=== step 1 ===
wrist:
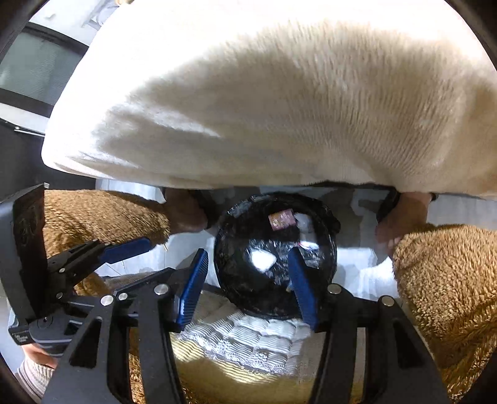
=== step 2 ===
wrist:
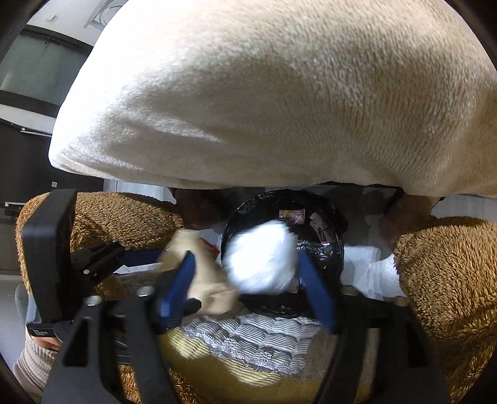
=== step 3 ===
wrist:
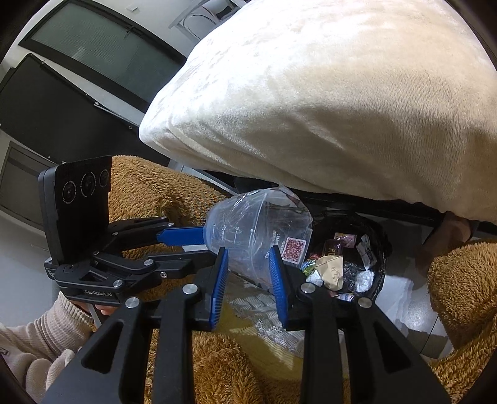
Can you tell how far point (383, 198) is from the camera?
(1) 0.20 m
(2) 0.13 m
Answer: 1
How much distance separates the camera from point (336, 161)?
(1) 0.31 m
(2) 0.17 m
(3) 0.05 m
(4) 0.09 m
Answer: 2
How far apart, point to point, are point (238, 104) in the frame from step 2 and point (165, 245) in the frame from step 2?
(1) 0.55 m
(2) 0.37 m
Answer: 2
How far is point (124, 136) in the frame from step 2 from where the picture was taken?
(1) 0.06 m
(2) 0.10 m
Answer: 2
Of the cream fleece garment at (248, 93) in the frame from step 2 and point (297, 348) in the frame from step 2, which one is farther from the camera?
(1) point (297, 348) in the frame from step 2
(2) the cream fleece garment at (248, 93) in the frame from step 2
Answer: 1
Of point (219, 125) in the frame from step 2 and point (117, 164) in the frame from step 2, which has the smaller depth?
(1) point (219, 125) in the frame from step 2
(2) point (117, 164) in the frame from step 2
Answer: 1
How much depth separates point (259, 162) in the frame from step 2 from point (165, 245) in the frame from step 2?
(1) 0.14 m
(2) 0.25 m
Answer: 2
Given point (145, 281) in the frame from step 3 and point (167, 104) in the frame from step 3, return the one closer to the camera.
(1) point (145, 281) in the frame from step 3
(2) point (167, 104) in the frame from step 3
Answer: 1
